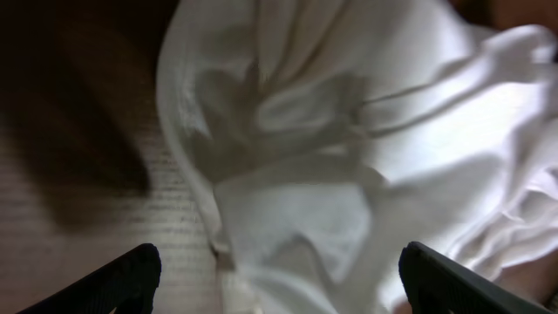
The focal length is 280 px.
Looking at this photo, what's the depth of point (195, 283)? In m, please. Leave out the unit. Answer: 0.14
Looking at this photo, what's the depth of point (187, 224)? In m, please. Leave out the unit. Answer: 0.12
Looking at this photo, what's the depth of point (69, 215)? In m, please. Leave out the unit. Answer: 0.10
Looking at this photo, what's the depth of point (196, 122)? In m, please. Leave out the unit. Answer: 0.10
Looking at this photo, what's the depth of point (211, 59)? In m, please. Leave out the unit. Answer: 0.10
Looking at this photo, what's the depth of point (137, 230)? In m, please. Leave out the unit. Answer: 0.11
